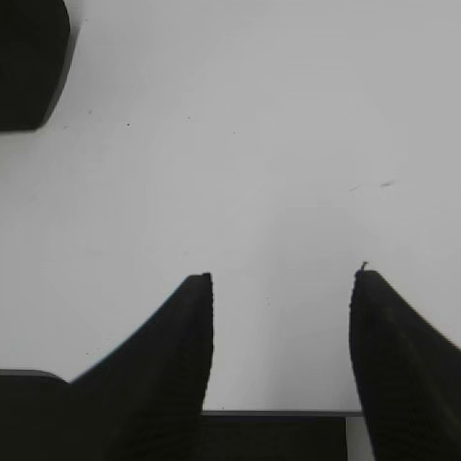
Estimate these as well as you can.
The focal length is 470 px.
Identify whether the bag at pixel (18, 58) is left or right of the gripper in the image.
left
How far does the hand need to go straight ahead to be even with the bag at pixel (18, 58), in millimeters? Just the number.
316
